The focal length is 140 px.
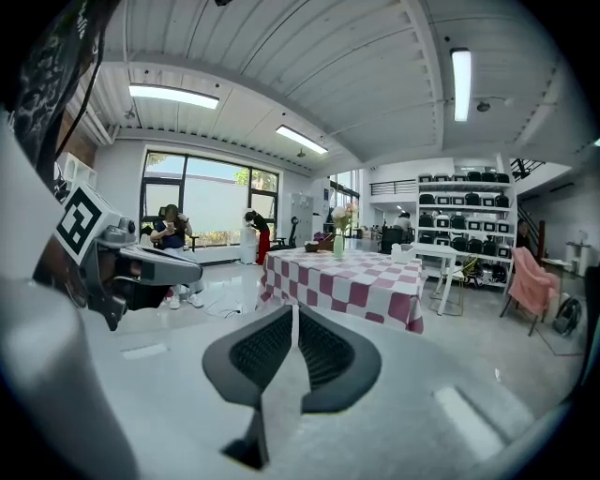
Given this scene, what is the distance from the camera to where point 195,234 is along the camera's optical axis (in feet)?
9.64

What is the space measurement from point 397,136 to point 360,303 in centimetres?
339.7

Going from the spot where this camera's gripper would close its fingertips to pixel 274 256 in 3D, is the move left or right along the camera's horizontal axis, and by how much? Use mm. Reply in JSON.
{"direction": "left", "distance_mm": 124}

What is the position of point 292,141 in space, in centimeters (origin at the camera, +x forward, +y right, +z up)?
(290.1, -10.7, 220.4)

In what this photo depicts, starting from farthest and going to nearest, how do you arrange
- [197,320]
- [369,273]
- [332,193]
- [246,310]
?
[332,193], [246,310], [197,320], [369,273]

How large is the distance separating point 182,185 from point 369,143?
4.33m

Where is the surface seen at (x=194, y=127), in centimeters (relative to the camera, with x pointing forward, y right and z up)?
(200.4, -201.7, 216.8)

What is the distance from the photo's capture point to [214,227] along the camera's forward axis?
10.561ft

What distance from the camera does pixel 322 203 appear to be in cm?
510.6

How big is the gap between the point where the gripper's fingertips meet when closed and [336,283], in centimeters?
44.8

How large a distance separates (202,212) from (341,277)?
3.56 metres

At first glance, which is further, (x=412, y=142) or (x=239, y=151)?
(x=239, y=151)

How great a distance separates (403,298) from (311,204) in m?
4.08

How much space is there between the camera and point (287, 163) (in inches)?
157.19

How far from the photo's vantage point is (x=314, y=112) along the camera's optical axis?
1899mm

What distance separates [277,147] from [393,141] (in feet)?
8.83

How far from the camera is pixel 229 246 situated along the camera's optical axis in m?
3.40

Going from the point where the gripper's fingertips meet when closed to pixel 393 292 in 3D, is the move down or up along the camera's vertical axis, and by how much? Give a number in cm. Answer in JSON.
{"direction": "down", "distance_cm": 11.5}

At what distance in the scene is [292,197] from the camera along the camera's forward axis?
3.79 meters

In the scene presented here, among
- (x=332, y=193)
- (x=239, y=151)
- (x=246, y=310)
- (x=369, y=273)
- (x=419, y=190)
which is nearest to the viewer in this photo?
(x=369, y=273)

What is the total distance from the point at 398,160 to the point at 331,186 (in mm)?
2804

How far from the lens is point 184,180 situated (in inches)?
102.42

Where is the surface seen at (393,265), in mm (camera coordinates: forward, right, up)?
(602, 469, -142)

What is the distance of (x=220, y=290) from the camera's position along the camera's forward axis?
1865 millimetres

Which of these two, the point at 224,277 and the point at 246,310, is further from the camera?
the point at 224,277

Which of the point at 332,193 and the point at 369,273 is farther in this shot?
the point at 332,193

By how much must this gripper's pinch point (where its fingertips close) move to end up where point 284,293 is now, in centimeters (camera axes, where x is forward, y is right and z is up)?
(64.6, -6.1, -26.6)
